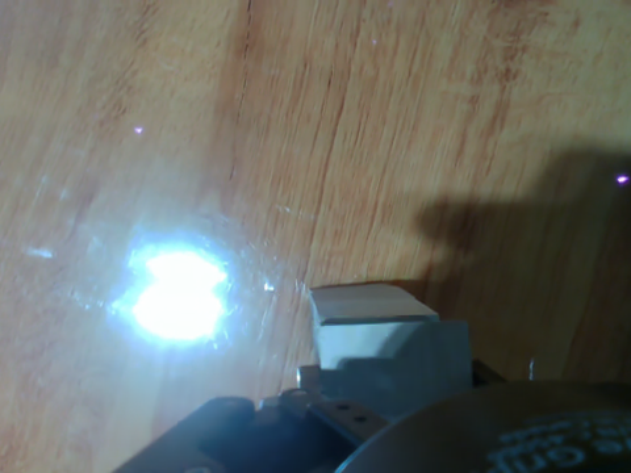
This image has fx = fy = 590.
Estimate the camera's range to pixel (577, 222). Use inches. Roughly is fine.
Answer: Approximately 16 in.
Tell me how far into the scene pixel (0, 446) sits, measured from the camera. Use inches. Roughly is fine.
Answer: 15 in.
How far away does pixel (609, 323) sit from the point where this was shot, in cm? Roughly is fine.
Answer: It's about 40 cm away.
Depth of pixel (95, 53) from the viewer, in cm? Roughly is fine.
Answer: Its depth is about 39 cm.
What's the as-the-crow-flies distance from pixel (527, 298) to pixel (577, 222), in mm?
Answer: Estimated: 60 mm.
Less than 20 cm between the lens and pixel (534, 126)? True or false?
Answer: false
